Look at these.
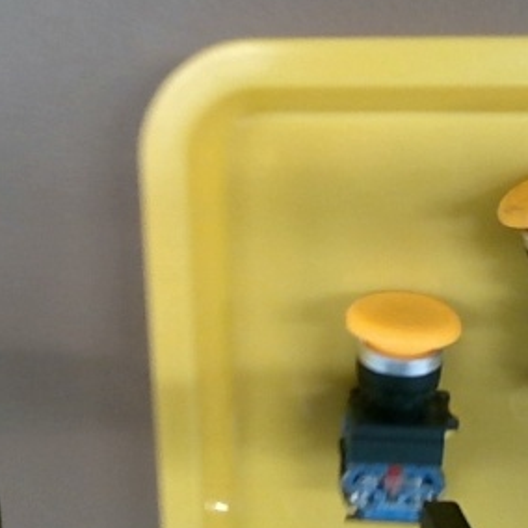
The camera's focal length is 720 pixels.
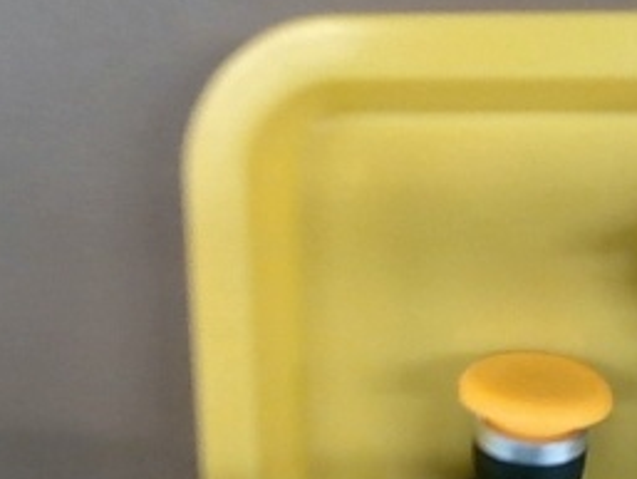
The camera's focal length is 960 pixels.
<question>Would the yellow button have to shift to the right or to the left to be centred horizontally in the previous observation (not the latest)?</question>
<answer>left</answer>
